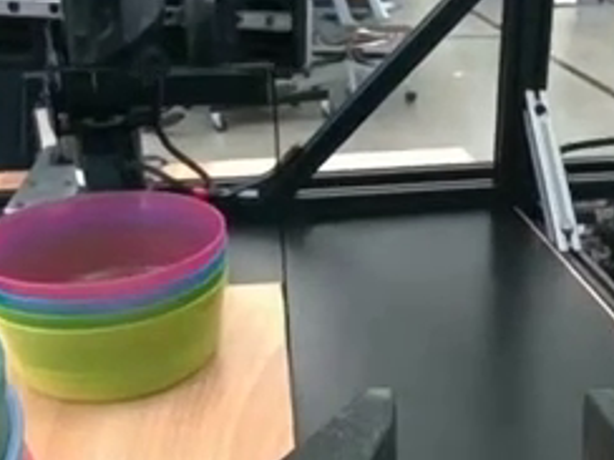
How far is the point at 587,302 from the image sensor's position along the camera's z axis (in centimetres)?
56.7

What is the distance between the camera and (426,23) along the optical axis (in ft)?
2.24

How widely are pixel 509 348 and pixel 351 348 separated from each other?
0.337ft

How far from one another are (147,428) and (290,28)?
263 millimetres

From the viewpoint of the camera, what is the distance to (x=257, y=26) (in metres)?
0.52

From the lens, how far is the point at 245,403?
0.40m

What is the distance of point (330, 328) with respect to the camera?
547mm

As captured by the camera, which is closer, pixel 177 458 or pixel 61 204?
pixel 177 458

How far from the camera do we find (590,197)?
76.3 centimetres

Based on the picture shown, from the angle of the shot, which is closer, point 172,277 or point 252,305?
point 172,277

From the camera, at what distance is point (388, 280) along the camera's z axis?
0.61 metres

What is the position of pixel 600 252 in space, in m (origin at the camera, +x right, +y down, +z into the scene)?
(0.295, 0.022, 0.790)

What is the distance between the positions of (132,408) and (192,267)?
0.07 metres

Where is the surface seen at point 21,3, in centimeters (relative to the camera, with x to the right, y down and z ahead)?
(-14.9, -11.9, 46.3)

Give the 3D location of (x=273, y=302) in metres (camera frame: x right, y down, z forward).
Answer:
(-0.019, 0.044, 0.491)

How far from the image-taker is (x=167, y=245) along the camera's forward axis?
0.47 m

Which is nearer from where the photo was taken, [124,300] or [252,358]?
[124,300]

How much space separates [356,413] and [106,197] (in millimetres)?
392

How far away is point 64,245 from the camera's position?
0.46 metres

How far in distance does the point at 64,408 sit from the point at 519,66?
19.01 inches

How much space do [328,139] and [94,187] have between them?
0.20 m
